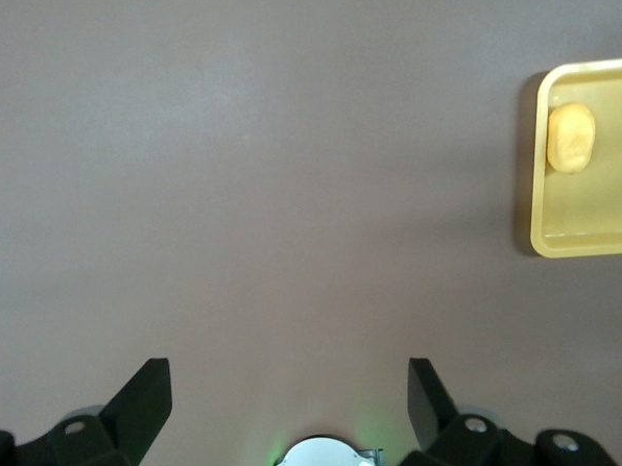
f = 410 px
Seen from the camera, the point at (537,354) lies at a depth of 63.3 cm.
The z-distance from the camera to the point at (387,3) is 52.7 cm.
The point at (96,229) and the point at (215,278) sit about 20.1 cm from each other.
The point at (560,201) appears at a camera distance of 57.4 cm.
The z-distance from the camera to the point at (133,450) is 12.2 cm.
In camera coordinates, the point at (96,229) has a depth of 63.3 cm.
The z-distance from the camera to the point at (215,278) is 64.1 cm.
